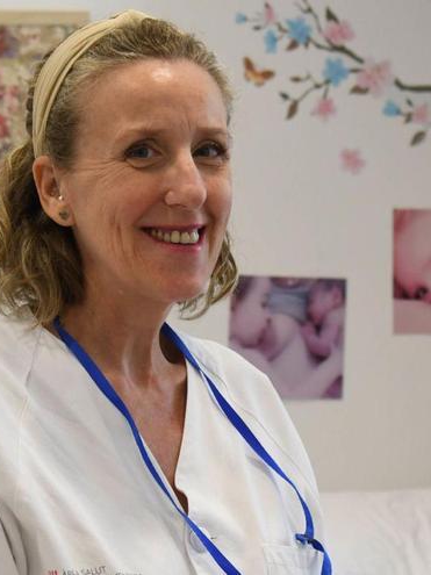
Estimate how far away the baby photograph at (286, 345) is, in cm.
268.9
